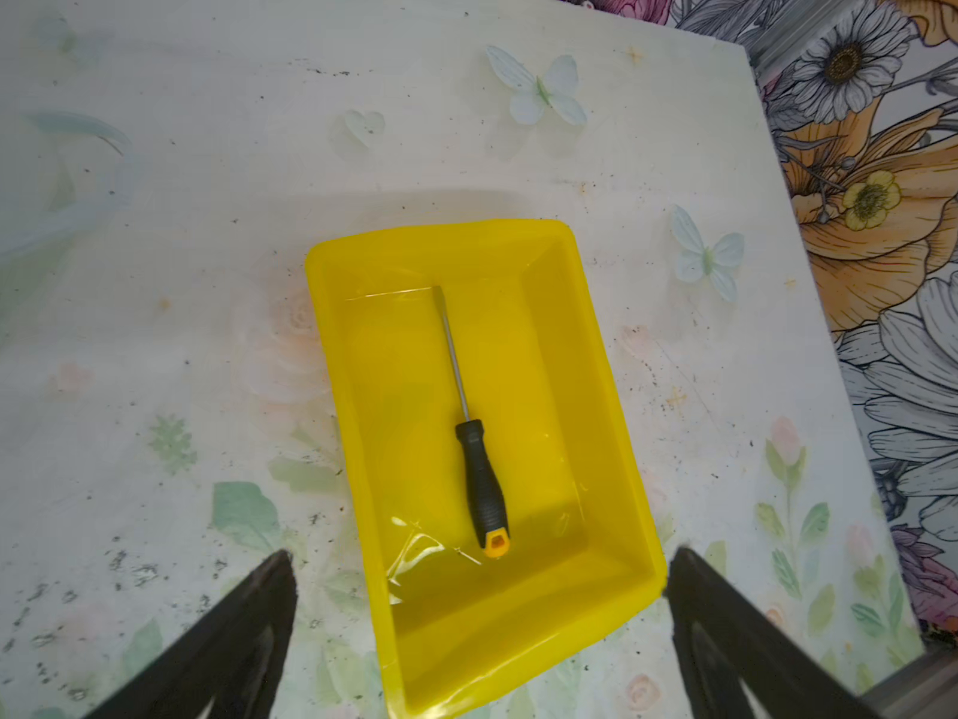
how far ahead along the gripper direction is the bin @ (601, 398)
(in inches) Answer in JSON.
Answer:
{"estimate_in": 6.9}
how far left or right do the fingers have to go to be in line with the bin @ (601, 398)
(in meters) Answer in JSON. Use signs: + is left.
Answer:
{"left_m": -0.083}
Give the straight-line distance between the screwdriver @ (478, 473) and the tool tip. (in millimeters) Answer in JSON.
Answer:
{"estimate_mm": 195}
